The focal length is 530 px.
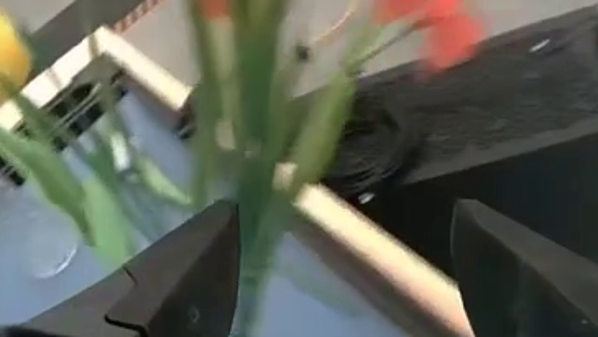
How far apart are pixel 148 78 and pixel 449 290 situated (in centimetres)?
42.2

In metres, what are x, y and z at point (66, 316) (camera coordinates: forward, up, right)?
(0.062, -0.017, -0.027)

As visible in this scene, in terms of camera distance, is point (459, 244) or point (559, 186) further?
point (559, 186)

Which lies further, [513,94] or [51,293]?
[513,94]

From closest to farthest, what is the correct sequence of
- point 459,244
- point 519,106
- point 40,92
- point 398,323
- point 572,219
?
point 459,244
point 398,323
point 40,92
point 519,106
point 572,219

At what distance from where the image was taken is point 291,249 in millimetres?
446

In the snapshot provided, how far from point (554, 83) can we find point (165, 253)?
80.9 cm

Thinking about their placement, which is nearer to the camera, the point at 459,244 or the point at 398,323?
the point at 459,244

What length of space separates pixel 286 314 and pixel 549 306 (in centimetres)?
35.7

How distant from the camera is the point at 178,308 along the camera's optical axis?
6.8 cm

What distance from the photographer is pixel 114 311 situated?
6.3 centimetres

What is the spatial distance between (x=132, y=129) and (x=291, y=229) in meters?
0.246

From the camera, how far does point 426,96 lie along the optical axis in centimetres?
83.8

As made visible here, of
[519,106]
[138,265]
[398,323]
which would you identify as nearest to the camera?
[138,265]

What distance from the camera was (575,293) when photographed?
6.8 cm

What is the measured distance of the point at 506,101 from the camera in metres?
0.784

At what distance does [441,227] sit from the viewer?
0.848m

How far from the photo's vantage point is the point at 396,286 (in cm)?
38.4

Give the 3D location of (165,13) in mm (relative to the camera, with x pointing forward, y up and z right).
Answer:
(2389, 709, -614)

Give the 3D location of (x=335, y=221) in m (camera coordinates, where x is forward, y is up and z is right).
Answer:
(0.431, -0.042, 0.030)

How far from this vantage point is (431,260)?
925mm

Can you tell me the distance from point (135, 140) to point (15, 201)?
14.6 cm

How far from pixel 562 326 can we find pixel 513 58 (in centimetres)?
83.5
